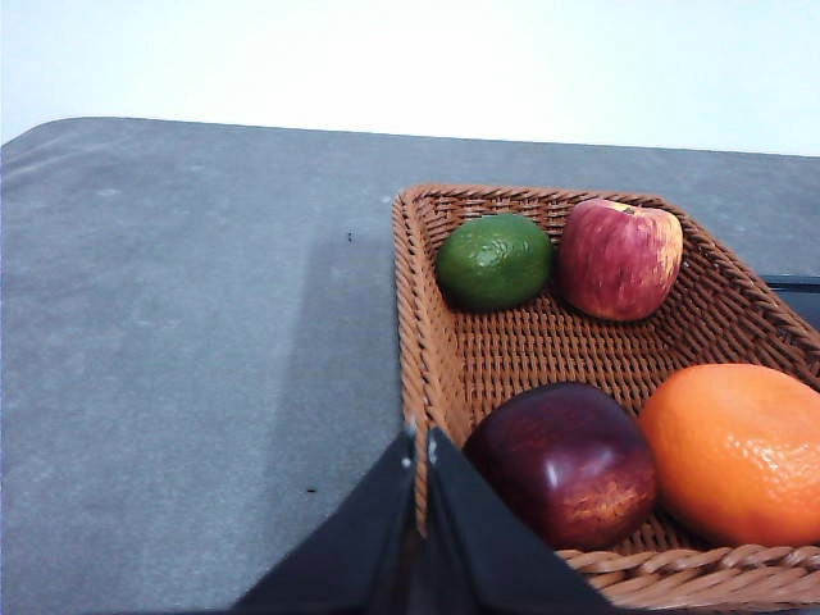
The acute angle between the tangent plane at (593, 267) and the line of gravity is 9°.
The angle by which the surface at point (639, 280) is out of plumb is 12°.
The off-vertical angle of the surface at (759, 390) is 81°.
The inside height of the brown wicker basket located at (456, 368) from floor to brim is 55 millimetres.
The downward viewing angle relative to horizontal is 33°.
